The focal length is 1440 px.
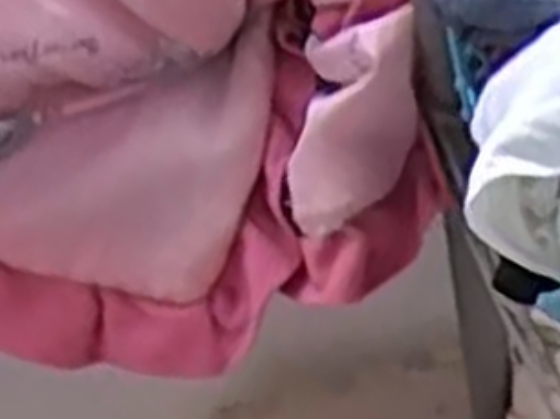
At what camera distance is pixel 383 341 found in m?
1.002

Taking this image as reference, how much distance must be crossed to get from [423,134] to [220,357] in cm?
14.2

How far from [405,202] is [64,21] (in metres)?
0.170

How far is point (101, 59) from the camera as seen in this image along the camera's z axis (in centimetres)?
65.5

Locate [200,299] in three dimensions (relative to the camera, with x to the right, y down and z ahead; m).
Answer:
(-0.037, 0.042, 0.680)

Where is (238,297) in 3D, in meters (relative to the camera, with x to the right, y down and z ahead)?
(-0.019, 0.042, 0.687)

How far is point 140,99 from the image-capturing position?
670 mm

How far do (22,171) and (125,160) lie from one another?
0.154ft

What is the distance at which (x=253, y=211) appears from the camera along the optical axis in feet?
2.190

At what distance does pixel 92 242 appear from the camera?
68.0cm

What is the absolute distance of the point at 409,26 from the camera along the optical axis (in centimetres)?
61.4

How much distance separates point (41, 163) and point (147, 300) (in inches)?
3.26

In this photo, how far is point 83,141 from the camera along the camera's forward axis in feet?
2.191

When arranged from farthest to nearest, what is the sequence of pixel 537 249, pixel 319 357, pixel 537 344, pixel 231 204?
pixel 319 357 > pixel 231 204 > pixel 537 344 > pixel 537 249

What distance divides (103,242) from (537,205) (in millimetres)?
248

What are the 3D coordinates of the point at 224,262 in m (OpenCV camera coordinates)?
(-0.026, 0.025, 0.677)

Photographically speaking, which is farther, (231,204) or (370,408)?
(370,408)

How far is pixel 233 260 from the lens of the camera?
0.680m

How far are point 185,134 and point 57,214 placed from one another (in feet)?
0.231

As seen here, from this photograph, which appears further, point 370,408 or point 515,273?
point 370,408

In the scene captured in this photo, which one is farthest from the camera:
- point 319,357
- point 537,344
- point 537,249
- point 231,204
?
point 319,357

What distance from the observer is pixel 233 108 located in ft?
2.214

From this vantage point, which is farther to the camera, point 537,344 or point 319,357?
point 319,357
